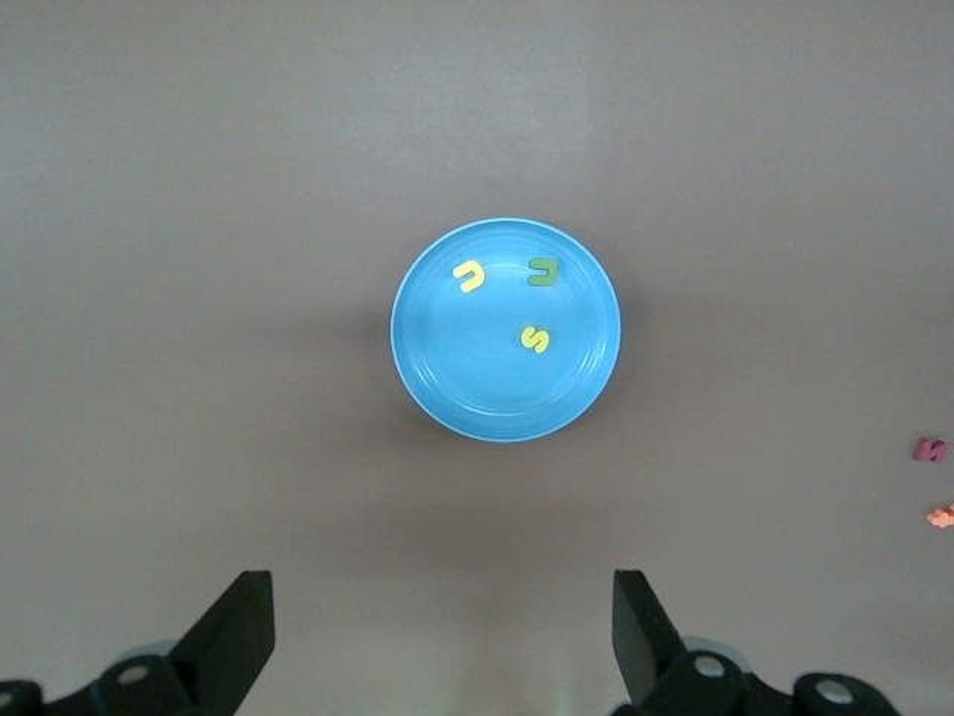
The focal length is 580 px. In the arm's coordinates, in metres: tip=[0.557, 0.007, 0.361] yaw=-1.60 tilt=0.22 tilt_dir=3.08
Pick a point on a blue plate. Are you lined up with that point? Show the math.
Blue plate: pixel (479, 381)
Where the gripper would land: (471, 312)
Gap right in the picture: about 0.005 m
Gap up in the picture: about -0.063 m
Picture right, in the arm's axes = (cos(yaw), sin(yaw)) = (cos(-1.60), sin(-1.60)) = (-0.029, -1.000)
Picture up, in the arm's axes = (-sin(yaw), cos(yaw)) = (1.000, -0.029)
Move = gap right * picture right + gap up * picture up = 0.005 * (-0.029, -1.000) + (-0.063) * (1.000, -0.029) = (-0.063, -0.003) m
Goal = tip + move = (0.557, 0.007) + (-0.063, -0.003) = (0.494, 0.004) m
Length of the move = sqrt((-0.063)^2 + (-0.003)^2) = 0.063 m
Lined up (within 0.02 m)? 0.063 >= 0.02, so no
